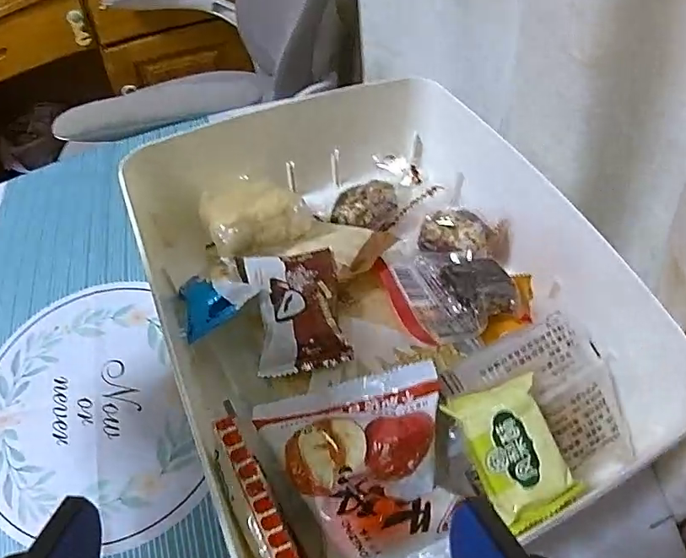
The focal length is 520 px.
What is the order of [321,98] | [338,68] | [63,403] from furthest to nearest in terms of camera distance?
[338,68]
[321,98]
[63,403]

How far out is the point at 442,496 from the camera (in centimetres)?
21.2

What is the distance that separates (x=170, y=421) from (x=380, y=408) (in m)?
0.136

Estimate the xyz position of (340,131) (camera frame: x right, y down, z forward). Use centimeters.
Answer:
(0.0, -11.5, 39.3)

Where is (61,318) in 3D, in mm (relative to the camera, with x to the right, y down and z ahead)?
(-209, 24, 344)

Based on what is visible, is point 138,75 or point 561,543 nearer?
point 561,543

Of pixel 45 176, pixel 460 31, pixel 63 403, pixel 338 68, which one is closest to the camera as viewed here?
pixel 63 403

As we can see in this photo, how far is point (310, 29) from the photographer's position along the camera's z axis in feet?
1.898

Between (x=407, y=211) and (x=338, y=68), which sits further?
(x=338, y=68)

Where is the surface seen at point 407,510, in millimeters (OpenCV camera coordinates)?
(30, 96, 202)

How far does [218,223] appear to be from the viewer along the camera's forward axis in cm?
32.4

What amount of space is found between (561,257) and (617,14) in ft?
0.512

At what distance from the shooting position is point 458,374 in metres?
0.249

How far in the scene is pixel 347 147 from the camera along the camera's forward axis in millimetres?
405

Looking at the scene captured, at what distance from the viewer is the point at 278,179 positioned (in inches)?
15.65

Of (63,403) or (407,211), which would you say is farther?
(407,211)

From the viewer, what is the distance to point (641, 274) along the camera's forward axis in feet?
1.054

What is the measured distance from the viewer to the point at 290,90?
2.089 ft

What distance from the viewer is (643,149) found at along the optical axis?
0.897 ft

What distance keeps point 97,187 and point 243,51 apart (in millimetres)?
786

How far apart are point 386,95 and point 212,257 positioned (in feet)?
0.604

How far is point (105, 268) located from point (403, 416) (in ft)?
0.880

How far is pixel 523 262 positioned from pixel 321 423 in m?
0.197
